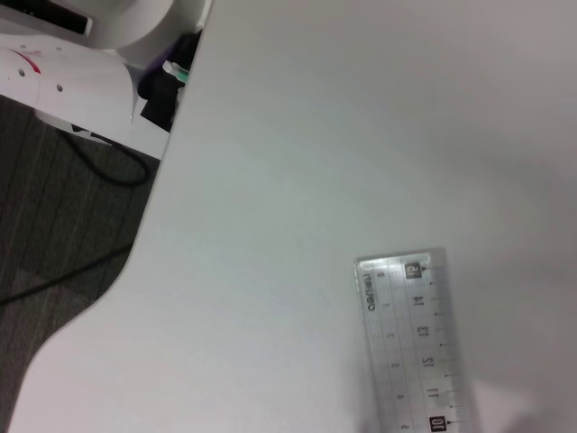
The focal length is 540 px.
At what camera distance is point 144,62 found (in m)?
0.685

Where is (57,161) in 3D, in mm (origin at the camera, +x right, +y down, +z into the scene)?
(-461, -110, 1071)

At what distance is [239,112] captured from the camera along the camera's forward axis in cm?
18.5

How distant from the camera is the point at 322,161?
18.3 cm

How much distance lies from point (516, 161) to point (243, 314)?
104mm

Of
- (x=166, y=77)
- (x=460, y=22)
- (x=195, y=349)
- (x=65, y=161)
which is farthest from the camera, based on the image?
(x=65, y=161)

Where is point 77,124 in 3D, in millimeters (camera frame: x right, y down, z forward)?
(-305, -131, 771)

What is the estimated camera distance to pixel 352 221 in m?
0.183

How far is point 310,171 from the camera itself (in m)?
0.184

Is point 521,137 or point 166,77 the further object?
point 166,77

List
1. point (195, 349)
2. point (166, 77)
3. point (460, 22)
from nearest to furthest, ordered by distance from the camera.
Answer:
point (460, 22) < point (195, 349) < point (166, 77)

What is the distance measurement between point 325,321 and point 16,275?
3.585 feet

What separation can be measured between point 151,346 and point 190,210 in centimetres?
5.3

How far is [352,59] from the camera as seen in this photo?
0.582 ft

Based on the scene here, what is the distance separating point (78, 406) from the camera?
208 mm

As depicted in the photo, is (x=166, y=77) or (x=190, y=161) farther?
(x=166, y=77)

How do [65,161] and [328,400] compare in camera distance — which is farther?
[65,161]

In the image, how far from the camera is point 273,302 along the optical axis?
19.1 cm

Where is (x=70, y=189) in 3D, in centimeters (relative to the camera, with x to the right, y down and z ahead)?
(-43.6, -5.4, 107.3)

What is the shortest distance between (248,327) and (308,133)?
7.2 cm

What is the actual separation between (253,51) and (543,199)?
0.105 meters

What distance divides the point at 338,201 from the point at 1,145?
1089 mm

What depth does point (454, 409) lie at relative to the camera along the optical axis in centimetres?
18.4
